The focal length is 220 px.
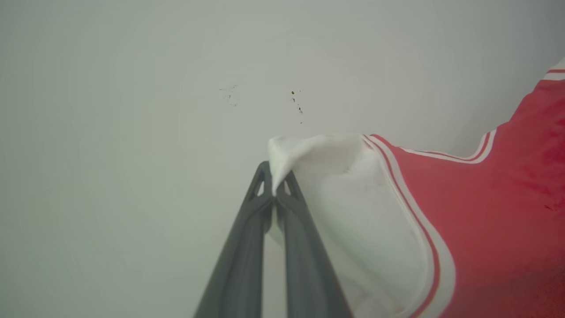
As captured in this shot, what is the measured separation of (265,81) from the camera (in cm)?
35.2

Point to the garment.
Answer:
[485, 212]

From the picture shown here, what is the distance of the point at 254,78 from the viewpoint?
0.35 meters

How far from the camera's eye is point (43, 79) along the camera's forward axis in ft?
0.95

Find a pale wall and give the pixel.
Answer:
(133, 132)

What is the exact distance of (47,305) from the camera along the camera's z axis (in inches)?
10.80

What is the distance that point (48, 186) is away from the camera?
0.949ft
